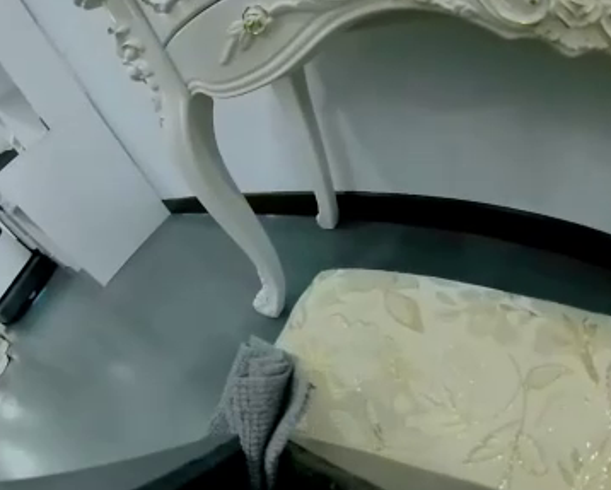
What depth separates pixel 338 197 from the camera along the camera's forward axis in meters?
0.867

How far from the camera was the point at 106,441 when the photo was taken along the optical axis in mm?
518

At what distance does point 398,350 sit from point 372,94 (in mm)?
669

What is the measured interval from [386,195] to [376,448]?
30.36 inches

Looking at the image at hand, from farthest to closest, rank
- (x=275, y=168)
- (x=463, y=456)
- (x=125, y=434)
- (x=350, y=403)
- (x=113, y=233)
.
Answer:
(x=113, y=233) → (x=275, y=168) → (x=125, y=434) → (x=350, y=403) → (x=463, y=456)

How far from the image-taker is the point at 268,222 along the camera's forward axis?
1024 mm

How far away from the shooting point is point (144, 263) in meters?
1.128

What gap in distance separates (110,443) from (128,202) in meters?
1.136

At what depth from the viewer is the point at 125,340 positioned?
804mm

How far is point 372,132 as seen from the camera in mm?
686

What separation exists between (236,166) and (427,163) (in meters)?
0.658

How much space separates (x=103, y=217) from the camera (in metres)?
1.083

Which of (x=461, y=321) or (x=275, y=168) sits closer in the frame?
(x=461, y=321)

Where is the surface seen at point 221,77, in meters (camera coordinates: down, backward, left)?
(-0.188, -0.265, 0.086)

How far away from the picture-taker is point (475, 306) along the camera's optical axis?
0.387 feet

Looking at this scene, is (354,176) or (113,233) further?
(113,233)

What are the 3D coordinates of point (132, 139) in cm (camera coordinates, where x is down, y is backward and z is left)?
(-55.5, -109.4, 80.6)
